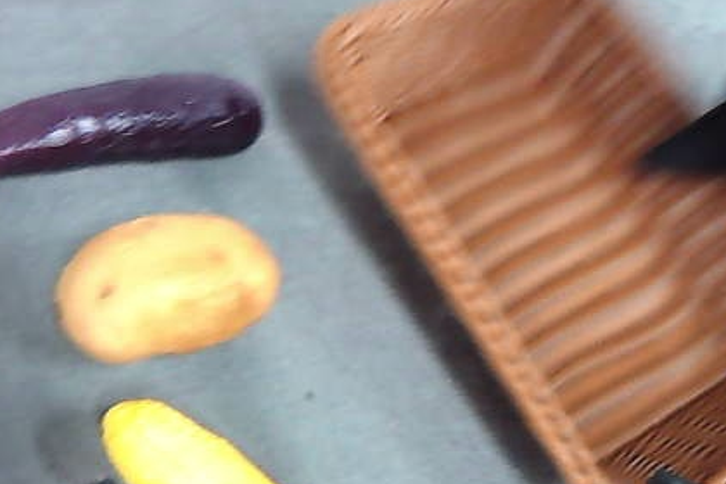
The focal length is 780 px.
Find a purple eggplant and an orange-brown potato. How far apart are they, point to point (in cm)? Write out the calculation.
Purple eggplant: pixel (158, 116), depth ≈ 38.6 cm
Orange-brown potato: pixel (166, 284), depth ≈ 32.2 cm
Gap in the image plane ≈ 8.9 cm
Depth gap = 38.6 − 32.2 = 6.4 cm
Total distance = √(gap in the image plane² + depth gap²) = √(8.9² + 6.4²) = 11.0 cm
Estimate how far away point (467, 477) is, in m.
0.39
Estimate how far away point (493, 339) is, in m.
0.36
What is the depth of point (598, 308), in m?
0.47
